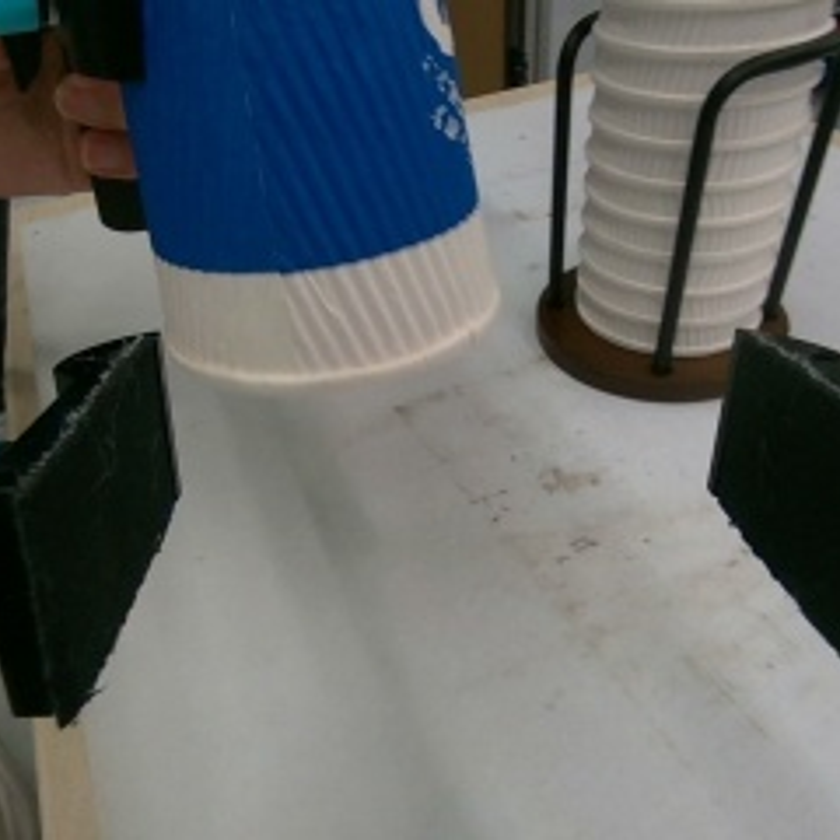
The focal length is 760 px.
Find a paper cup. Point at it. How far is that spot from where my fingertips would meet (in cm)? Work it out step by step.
Where the fingertips would meet: at (444, 463), depth ≈ 11.2 cm
Paper cup: at (295, 106), depth ≈ 12.4 cm
Forward = object depth - fingertip depth = 12.4 - 11.2 = 1.2 cm
Right of the fingertips ≈ -2.3 cm
Down from the fingertips ≈ -5.8 cm
Total distance = √(forward² + right² + down²) = √(1.2² + (-2.3)² + (-5.8)²) = 6.4 cm
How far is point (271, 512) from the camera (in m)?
0.276
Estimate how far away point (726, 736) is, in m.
0.198
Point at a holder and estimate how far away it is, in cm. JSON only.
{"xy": [635, 376], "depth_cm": 30.3}
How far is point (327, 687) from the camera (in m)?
0.219
